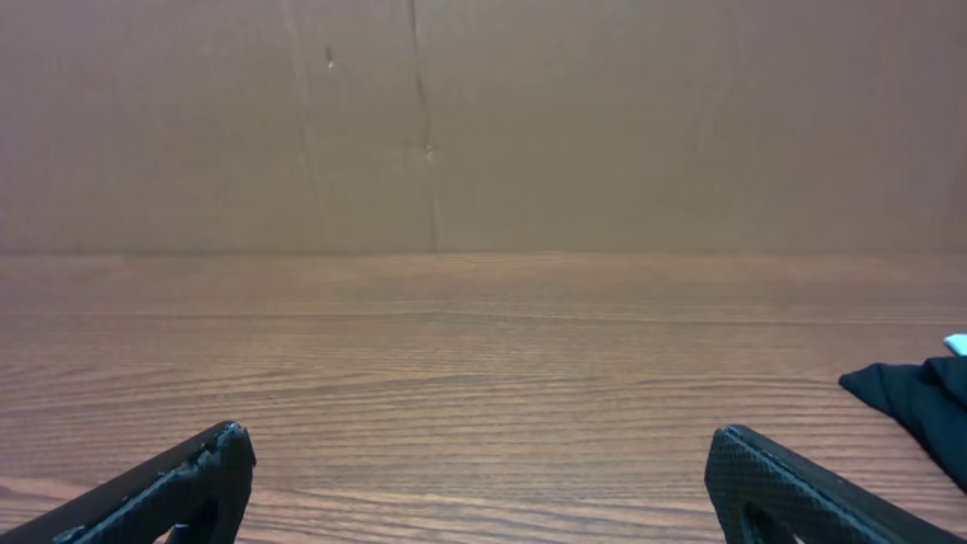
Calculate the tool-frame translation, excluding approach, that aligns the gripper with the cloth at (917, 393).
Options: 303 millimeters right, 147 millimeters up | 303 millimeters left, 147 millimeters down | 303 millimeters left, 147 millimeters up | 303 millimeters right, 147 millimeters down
303 millimeters right, 147 millimeters down
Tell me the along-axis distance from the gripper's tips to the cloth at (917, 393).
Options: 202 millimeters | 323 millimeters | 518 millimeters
202 millimeters
